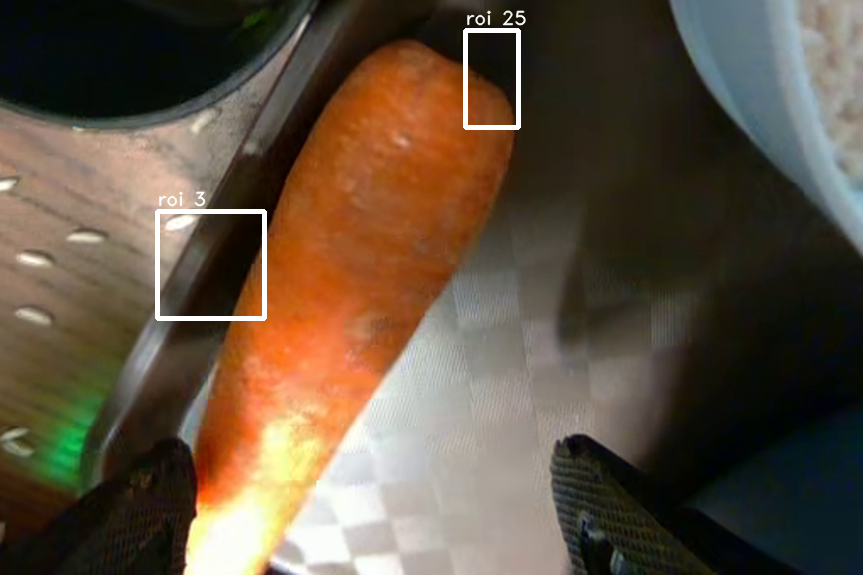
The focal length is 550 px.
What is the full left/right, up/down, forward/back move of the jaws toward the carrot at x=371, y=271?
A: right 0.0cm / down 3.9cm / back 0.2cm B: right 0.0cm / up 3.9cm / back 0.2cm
B
